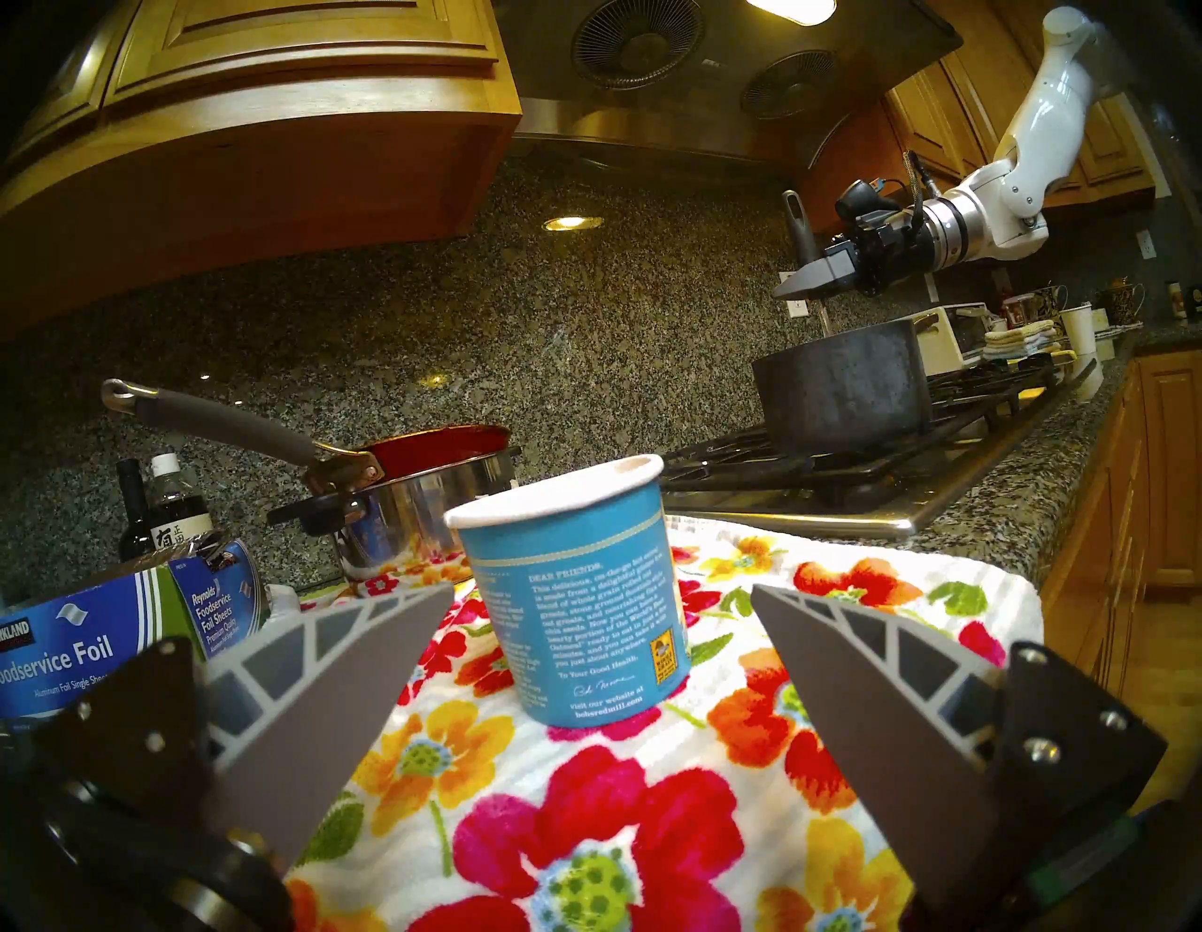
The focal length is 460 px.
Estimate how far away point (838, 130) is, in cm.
95.3
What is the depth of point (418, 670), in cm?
23.0
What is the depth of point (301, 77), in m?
0.344
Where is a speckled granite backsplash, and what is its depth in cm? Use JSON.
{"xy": [611, 341], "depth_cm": 81.6}
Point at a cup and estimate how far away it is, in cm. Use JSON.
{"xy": [569, 555], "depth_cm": 14.2}
